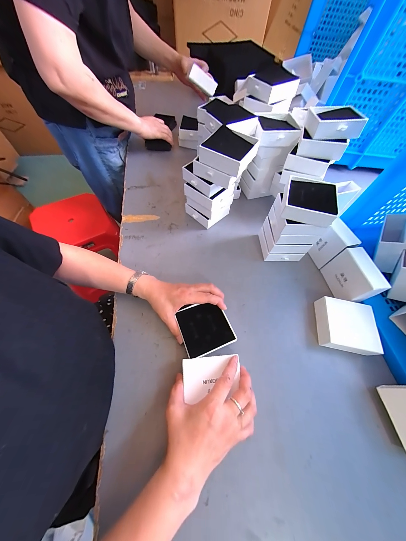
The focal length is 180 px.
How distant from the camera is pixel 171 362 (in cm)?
32.4

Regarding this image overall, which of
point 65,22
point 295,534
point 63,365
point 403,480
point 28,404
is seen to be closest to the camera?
point 28,404

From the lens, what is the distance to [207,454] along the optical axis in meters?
0.22

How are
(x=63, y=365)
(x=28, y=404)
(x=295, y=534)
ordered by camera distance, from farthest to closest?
(x=295, y=534)
(x=63, y=365)
(x=28, y=404)

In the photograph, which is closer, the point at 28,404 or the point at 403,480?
the point at 28,404

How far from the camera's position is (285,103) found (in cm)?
46.7

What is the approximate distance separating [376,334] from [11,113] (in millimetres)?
2790

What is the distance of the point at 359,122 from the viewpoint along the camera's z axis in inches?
13.46

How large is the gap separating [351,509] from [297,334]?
0.23 m

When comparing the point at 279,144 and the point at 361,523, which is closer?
the point at 361,523

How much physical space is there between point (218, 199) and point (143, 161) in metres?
0.42

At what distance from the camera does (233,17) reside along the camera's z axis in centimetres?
151.5

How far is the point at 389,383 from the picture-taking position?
12.42 inches

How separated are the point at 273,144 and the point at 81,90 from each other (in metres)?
0.42

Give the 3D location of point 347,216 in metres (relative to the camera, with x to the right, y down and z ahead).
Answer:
(0.324, -0.121, 0.404)

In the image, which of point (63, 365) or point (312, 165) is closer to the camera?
point (63, 365)

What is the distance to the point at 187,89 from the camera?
97.3 centimetres

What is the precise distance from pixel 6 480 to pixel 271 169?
63.5cm

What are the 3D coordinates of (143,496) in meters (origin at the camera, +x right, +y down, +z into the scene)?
(-0.067, 0.255, 0.202)

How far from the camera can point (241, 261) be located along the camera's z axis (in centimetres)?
43.4

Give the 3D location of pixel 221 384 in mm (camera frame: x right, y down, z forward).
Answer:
(26, 160, 252)

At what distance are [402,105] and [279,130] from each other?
0.45 meters

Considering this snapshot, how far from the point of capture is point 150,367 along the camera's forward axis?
0.32m
